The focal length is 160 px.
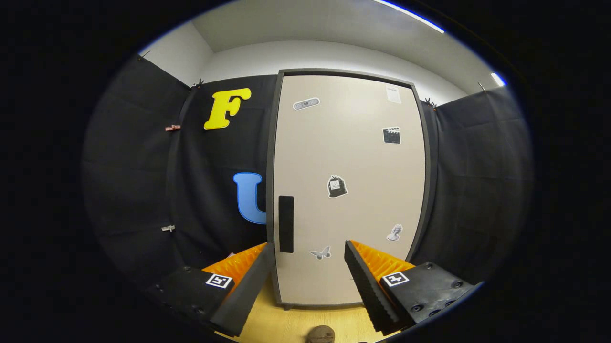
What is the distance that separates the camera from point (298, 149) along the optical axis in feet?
1.070

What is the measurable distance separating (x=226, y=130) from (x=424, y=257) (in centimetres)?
161.1

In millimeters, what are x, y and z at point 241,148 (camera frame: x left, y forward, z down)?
(358, 763, -176)

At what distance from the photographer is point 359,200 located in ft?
1.054

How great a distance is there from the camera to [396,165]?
309mm

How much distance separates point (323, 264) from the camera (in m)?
0.339

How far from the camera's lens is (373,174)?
316mm

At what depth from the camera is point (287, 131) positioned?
1.068 ft

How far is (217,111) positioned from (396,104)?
887mm

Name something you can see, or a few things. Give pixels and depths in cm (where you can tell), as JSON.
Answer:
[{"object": "brownish shoe", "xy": [321, 334]}, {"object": "tall beige shoe cabinet door", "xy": [351, 190], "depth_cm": 32.2}]

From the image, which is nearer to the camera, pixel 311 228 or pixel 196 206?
pixel 311 228

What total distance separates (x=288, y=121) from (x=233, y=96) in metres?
0.693

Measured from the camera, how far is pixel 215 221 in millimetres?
733

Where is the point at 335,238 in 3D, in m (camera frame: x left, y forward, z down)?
(-0.060, 0.330, 0.160)

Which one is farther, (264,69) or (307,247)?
(264,69)

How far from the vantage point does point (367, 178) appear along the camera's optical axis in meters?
0.318

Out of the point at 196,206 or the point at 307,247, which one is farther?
the point at 196,206

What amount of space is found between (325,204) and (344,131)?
18.4 centimetres
